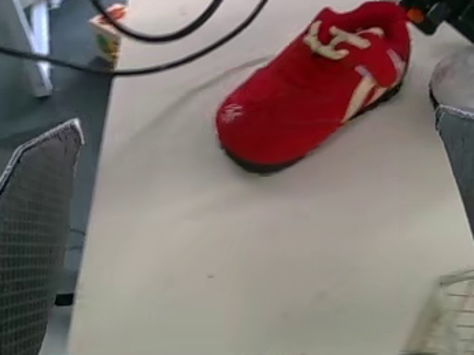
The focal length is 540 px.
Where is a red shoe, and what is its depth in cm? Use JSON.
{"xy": [319, 84], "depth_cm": 35.6}
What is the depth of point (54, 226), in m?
0.088
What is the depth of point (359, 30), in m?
0.375
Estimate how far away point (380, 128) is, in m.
0.387
